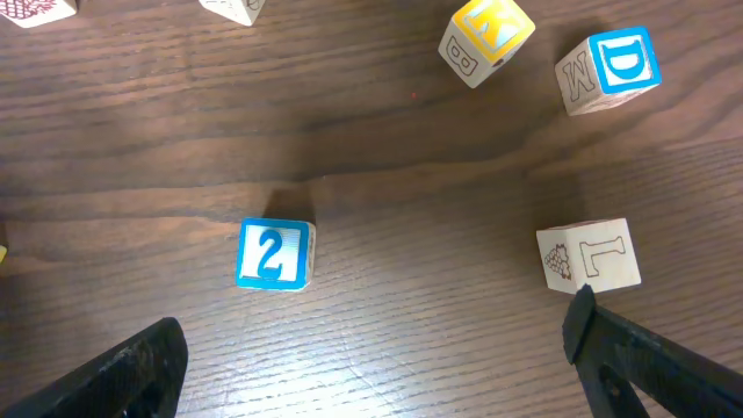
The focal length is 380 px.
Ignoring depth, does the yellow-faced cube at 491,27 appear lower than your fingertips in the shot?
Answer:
No.
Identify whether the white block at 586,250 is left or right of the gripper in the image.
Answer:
Hmm, right.
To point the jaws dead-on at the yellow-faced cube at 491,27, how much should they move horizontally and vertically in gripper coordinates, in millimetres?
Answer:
It's 58 millimetres to the right and 75 millimetres up.
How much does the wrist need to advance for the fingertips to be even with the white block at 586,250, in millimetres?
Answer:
About 75 millimetres along the axis.
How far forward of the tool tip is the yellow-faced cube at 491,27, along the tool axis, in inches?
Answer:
Roughly 5.0 inches ahead of the tips.
